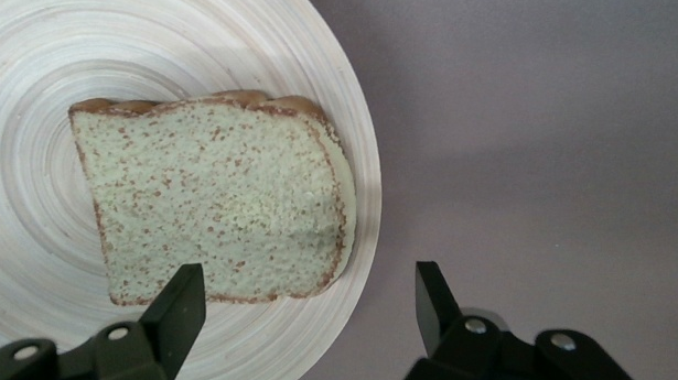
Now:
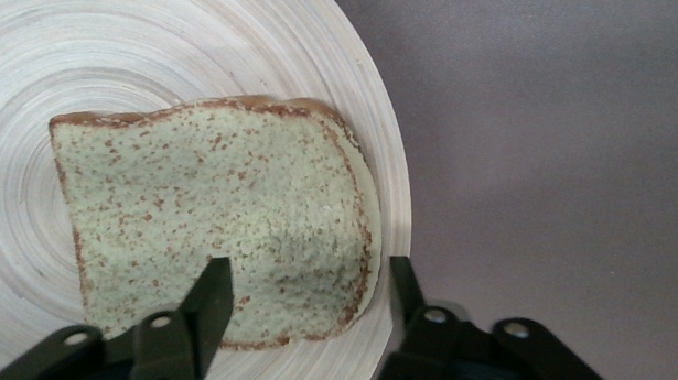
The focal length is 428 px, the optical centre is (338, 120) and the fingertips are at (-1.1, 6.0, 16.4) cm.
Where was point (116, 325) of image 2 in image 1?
[132, 280]
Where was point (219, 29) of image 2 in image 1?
[218, 31]
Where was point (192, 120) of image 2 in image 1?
[194, 114]
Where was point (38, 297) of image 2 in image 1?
[64, 254]
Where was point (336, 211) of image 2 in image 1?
[317, 196]
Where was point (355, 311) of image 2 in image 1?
[331, 276]
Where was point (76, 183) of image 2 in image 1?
[95, 162]
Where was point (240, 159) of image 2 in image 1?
[237, 149]
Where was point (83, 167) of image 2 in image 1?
[100, 150]
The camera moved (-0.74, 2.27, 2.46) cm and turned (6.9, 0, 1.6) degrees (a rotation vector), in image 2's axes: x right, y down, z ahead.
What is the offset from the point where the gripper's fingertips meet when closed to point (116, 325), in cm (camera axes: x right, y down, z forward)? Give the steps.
Match in image 1: (132, 280)
Lens distortion: small
Corrected for the turn = (132, 280) rotated by (-6.9, 0, -1.6) degrees = (126, 348)
Parallax in y = 348 - 325 = 23 px
Pixels from centre = 348 - 120 = 228 px
Depth = (focal length × move down - pixels from centre × move ahead) / parallax = (428 × 2.27 - 228 × 2.46) / 23 = (971.56 - 560.88) / 23 = 410.68 / 23 = 17.9 cm
Right of the camera ≈ -9.4 cm
Down from the camera ≈ 8.7 cm
From the fingertips = (right, down, depth) - fingertips = (-9.4, 8.7, 17.9) - (-1.1, 6.0, 16.4) = (-8.3, 2.7, 1.5) cm
Between the fingers? no
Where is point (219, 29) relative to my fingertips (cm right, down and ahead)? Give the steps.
Match in image 1: (218, 31)
Lens distortion: small
Corrected for the turn = (218, 31) rotated by (-6.9, 0, -1.6) degrees = (218, 87)
Parallax in y = 87 - 29 = 58 px
Pixels from centre = 87 - 120 = -33 px
Depth = (focal length × move down - pixels from centre × move ahead) / parallax = (428 × 2.27 - (-33) × 2.46) / 58 = (971.56 - (-81.18)) / 58 = 1052.74 / 58 = 18.2 cm
Right of the camera = (x - centre x) × depth / focal length = (219 - 338) × 18.2 / 428 = -5.1 cm
Down from the camera = (y - centre y) × depth / focal length = (29 - 120) × 18.2 / 428 = -3.9 cm
From the fingertips = (right, down, depth) - fingertips = (-5.1, -3.9, 18.2) - (-1.1, 6.0, 16.4) = (-4.0, -9.9, 1.8) cm
Between the fingers? no
